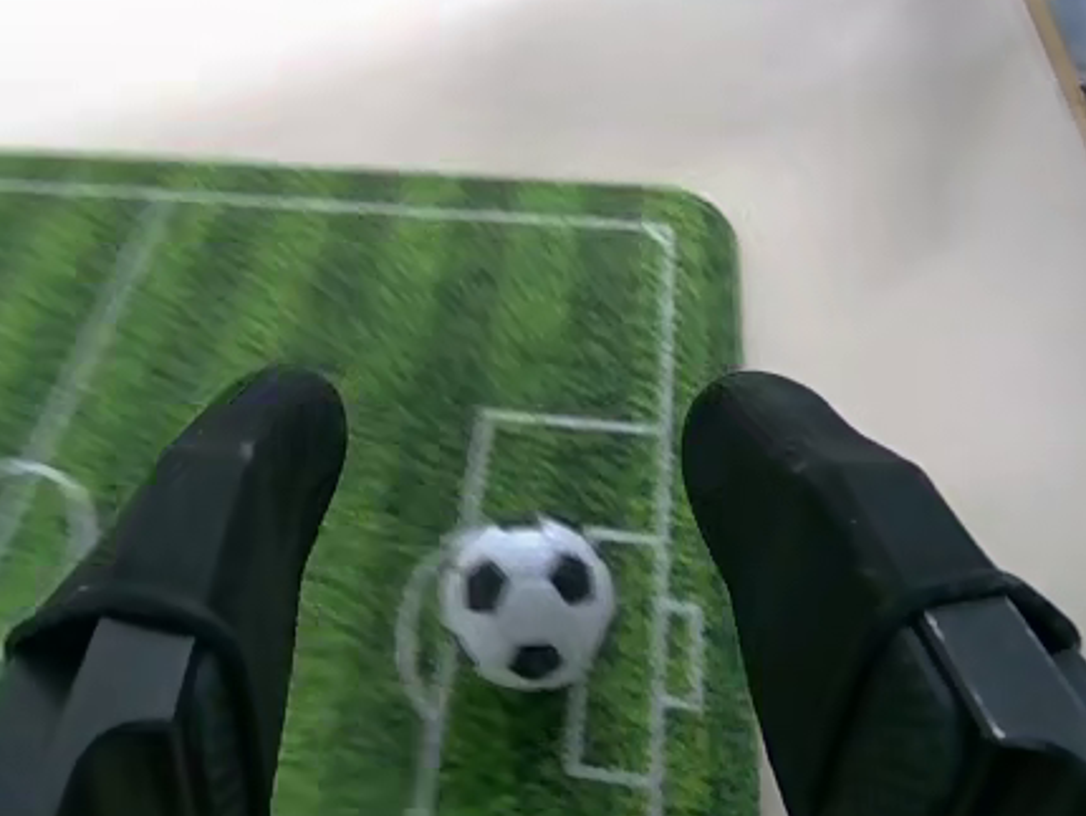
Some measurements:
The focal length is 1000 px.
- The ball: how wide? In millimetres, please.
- Approx. 25 mm
